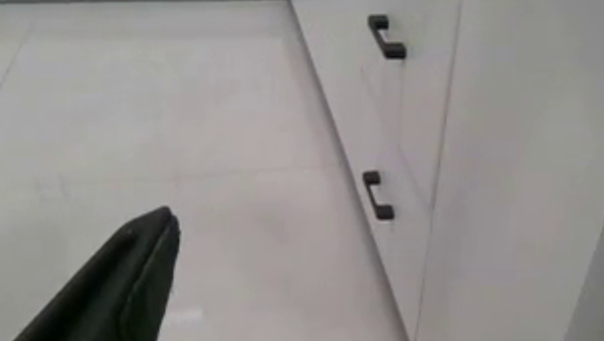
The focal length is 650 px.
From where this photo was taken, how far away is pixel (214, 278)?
1023 millimetres

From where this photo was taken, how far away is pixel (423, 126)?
685 millimetres

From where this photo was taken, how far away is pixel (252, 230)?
1111 millimetres

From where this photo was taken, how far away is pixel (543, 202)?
403 millimetres

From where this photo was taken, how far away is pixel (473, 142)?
539 millimetres

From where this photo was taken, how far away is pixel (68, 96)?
1548 millimetres

